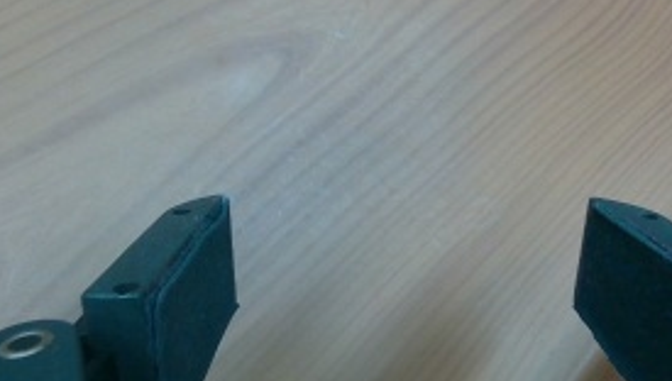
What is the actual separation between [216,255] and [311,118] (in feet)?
0.223

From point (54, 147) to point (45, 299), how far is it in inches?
1.55

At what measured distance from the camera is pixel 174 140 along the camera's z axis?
0.141 metres

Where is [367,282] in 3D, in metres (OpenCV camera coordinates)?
(0.008, 0.023, 0.130)

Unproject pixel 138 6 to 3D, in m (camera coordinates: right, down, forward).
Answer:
(-0.058, -0.054, 0.158)

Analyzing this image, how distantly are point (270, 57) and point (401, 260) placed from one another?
0.070 m

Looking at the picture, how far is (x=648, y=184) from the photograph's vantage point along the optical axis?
14.8cm

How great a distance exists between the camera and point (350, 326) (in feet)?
0.411

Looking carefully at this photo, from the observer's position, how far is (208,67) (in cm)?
15.1

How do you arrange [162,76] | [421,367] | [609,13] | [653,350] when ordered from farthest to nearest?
[609,13] > [162,76] > [421,367] > [653,350]

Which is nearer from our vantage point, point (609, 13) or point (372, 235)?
point (372, 235)

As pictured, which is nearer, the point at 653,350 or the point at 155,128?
the point at 653,350

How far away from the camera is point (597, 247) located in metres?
0.091

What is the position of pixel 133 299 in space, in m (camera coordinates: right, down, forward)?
(-0.025, 0.013, 0.065)

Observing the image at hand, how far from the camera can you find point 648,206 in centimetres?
14.5

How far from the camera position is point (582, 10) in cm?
17.3

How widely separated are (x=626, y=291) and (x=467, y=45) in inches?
3.92

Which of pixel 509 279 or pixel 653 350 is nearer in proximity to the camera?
pixel 653 350

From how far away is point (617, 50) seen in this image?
167 millimetres

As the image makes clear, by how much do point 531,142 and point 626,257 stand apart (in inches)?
2.82

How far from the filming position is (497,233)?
5.44 inches

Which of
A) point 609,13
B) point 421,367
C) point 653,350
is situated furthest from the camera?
point 609,13
